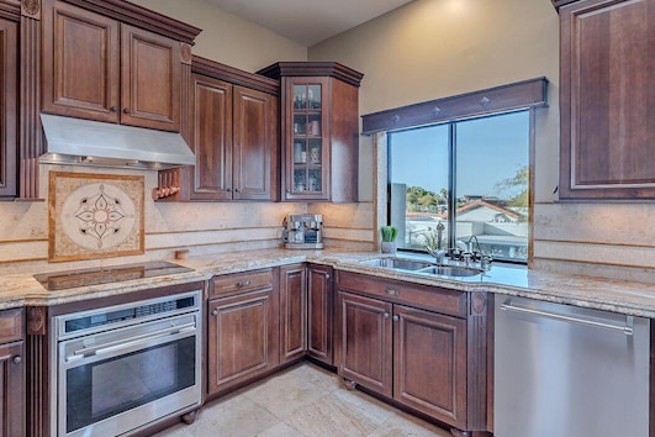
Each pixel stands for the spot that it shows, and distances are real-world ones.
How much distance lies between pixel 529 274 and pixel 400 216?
1.35 metres

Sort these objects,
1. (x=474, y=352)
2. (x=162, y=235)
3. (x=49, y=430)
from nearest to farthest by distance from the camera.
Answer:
(x=49, y=430) < (x=474, y=352) < (x=162, y=235)

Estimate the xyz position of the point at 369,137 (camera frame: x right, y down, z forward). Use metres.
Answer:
(0.41, -0.80, 3.60)

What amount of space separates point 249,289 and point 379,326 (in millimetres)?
988

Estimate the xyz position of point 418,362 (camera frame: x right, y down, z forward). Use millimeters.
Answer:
(593, 939, 2485)

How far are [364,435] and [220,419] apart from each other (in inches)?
37.2

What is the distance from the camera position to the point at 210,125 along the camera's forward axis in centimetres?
284

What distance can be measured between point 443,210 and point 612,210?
1.20 meters

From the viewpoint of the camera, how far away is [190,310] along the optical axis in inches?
92.3

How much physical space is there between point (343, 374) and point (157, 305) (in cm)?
153

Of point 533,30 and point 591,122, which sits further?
point 533,30

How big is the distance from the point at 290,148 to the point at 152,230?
137 cm

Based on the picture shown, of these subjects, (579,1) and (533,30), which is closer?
(579,1)

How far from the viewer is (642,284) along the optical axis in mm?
2228

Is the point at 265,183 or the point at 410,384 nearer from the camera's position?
the point at 410,384

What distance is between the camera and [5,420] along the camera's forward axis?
1718 mm

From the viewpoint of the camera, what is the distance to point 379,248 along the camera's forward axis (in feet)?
11.6

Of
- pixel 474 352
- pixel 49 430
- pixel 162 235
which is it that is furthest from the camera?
pixel 162 235

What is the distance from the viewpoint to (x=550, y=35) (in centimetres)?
253

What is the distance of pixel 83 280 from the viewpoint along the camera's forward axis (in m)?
2.09

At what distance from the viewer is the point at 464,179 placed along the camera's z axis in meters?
3.19

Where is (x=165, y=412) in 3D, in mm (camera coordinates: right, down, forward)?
(-989, 1181, 2236)

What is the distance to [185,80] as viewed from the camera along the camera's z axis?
2575 mm
